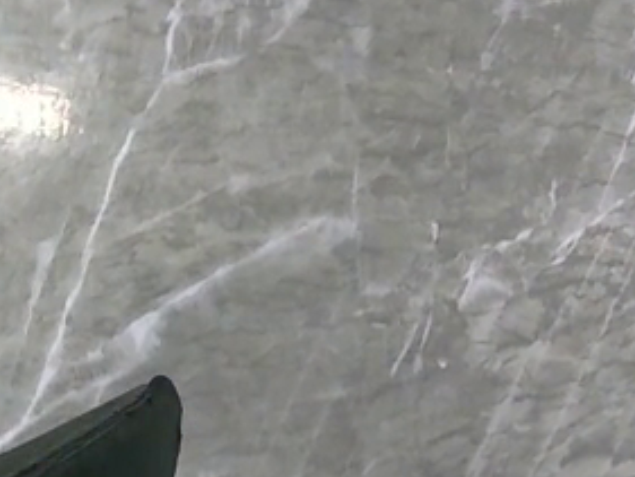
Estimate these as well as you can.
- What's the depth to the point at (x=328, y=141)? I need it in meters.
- 0.356 m
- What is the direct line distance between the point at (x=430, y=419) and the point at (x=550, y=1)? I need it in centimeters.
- 18.6 cm
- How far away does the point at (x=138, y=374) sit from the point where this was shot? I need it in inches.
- 13.5 in
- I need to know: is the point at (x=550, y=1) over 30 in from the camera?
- no
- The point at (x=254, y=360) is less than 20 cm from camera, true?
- no
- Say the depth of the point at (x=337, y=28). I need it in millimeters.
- 355 mm
